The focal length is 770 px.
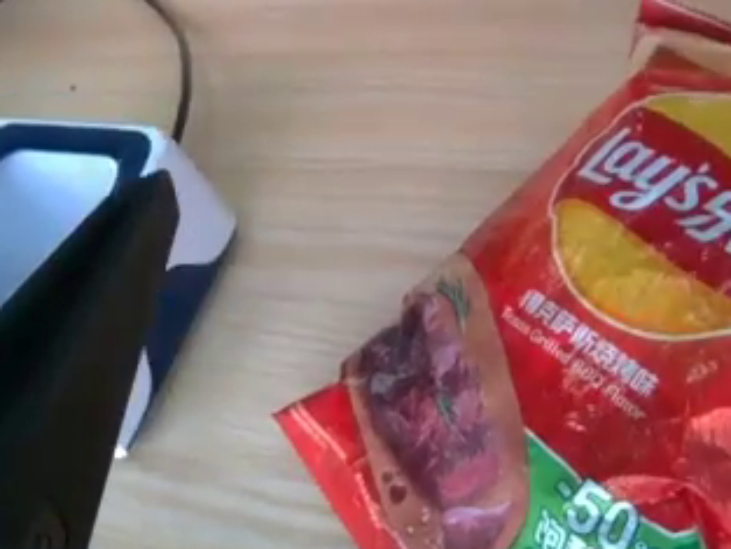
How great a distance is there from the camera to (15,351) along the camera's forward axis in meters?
0.087

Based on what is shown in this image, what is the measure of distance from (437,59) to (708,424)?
0.241 m

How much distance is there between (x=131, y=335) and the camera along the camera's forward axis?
4.13 inches

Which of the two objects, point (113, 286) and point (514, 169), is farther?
point (514, 169)

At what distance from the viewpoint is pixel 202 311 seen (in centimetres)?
33.4

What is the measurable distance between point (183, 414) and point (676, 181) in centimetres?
20.6

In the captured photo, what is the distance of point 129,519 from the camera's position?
29.4 cm

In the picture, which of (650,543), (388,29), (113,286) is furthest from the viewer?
(388,29)

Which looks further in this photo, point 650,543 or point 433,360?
point 433,360

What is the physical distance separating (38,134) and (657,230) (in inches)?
9.69

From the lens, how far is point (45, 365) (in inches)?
3.39

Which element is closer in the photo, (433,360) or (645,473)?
(645,473)

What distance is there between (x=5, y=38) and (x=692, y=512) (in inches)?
19.48

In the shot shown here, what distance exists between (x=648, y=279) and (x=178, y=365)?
20.1 centimetres

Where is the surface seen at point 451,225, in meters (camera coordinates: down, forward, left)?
(-0.020, 0.316, -0.036)

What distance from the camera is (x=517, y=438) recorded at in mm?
200

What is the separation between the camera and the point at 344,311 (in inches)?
12.24

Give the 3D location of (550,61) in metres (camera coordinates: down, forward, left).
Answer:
(-0.098, 0.344, -0.085)

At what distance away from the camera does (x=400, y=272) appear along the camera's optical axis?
1.026 feet

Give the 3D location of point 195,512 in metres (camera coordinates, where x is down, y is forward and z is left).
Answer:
(0.086, 0.288, 0.061)

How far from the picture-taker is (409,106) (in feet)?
1.172

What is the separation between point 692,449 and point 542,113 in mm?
190

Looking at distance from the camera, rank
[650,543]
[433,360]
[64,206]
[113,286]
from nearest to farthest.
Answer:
[113,286] < [650,543] < [433,360] < [64,206]
